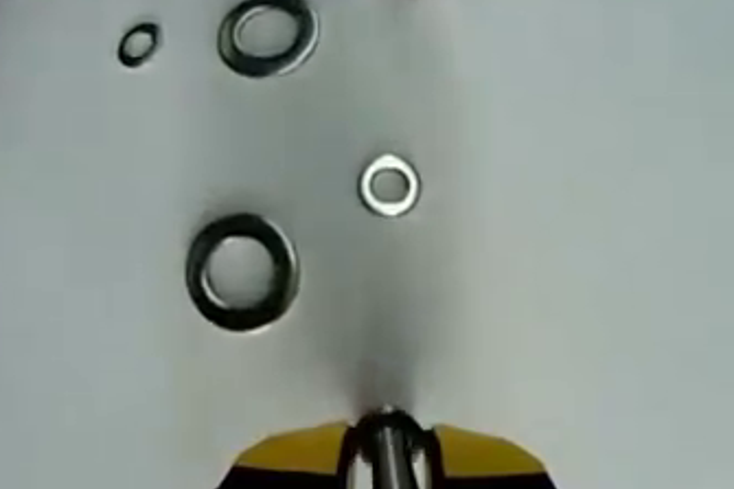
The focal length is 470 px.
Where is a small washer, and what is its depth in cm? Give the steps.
Position in the image: (388, 163)
Edge pixels: (390, 154), (390, 215)
Span in the image = 215 - 154 = 61 px
Actual span ≈ 1.9 cm
Depth = focal length × actual span / span in the image = 470 × 1.9 / 61 = 14.6 cm
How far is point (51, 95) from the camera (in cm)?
14.5
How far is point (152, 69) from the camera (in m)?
0.15
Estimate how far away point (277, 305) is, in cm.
13.2
